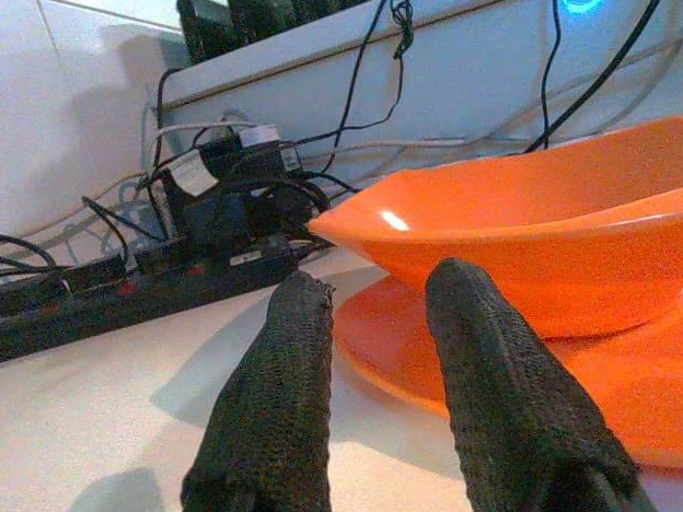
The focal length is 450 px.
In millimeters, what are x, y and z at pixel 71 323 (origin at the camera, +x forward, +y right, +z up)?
(339, -206, -52)

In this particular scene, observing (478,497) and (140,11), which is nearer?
(478,497)

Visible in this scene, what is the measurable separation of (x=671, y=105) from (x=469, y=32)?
225 mm

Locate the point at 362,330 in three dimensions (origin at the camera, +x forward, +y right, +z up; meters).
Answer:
(0.194, 0.009, -0.033)

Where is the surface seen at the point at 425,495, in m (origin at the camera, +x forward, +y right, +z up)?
(0.118, 0.023, -0.065)

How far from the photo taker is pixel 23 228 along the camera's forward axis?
0.489 metres

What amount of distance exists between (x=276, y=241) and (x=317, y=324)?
1.019ft

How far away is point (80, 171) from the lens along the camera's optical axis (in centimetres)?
55.2

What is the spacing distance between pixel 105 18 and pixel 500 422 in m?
0.742

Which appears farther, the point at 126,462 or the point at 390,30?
the point at 390,30

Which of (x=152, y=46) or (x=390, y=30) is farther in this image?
(x=152, y=46)

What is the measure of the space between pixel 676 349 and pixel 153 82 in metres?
0.716

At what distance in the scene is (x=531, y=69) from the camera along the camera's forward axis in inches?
18.83

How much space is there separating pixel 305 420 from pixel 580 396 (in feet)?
0.123

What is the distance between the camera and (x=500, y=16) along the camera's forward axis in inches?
18.61

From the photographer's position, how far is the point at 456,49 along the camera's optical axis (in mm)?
499

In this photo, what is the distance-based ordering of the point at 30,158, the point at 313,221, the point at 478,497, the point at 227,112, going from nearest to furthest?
1. the point at 478,497
2. the point at 313,221
3. the point at 30,158
4. the point at 227,112

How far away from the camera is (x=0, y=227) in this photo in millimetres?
470

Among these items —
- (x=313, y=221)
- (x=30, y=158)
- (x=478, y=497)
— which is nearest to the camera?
(x=478, y=497)

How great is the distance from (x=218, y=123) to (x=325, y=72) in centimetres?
16.2

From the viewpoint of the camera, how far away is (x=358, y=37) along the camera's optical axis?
52.4 cm

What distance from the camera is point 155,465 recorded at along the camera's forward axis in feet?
0.553

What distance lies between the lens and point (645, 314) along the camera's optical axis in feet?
0.510
